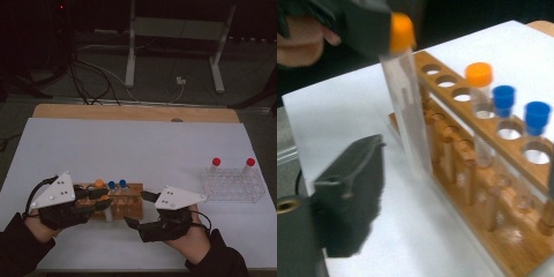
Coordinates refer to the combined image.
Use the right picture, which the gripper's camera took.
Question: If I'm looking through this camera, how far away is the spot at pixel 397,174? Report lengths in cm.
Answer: 28.7 centimeters

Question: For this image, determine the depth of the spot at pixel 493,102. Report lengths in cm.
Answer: 17.5 centimeters

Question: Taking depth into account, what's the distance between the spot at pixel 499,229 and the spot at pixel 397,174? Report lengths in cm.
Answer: 12.5 centimeters

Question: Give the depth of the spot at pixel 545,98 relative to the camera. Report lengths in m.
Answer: 0.346 meters

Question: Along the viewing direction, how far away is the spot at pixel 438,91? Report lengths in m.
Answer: 0.244 meters

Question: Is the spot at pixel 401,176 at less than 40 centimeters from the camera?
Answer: yes

